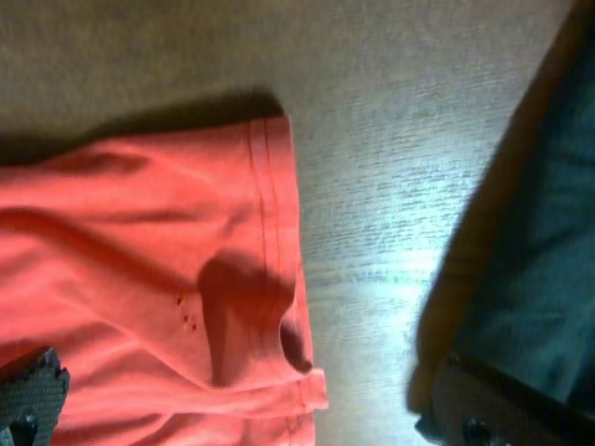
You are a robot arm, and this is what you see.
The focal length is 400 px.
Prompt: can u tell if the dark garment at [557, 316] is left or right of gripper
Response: right

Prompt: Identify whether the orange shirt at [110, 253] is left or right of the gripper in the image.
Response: left

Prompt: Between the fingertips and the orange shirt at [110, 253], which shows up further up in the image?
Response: the orange shirt at [110, 253]

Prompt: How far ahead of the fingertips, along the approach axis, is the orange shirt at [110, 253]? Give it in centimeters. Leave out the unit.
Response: 7.9

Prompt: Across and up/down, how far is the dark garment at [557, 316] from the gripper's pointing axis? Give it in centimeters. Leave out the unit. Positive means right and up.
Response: [12.4, -3.0]

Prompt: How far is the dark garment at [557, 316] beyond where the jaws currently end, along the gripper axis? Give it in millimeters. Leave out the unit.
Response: 59

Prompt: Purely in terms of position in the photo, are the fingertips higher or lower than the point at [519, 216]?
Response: lower

